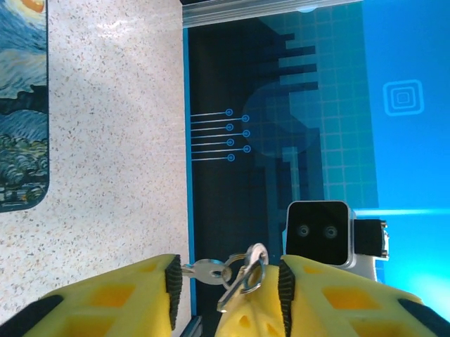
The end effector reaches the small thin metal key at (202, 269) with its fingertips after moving 10 mm to the left, 7 mm down and 6 mm forward.
